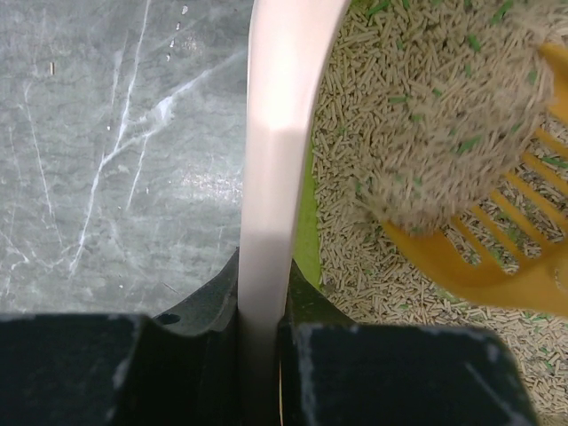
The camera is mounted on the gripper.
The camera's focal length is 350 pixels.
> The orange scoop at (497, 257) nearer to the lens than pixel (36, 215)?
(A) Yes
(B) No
(A)
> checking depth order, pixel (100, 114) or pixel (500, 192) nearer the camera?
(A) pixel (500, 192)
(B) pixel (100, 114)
(A)
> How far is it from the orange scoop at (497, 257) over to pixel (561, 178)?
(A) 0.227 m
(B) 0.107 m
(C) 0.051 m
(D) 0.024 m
(C)
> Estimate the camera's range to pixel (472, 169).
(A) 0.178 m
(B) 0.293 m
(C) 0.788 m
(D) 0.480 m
(A)
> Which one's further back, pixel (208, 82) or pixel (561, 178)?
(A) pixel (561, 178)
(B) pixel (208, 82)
(B)
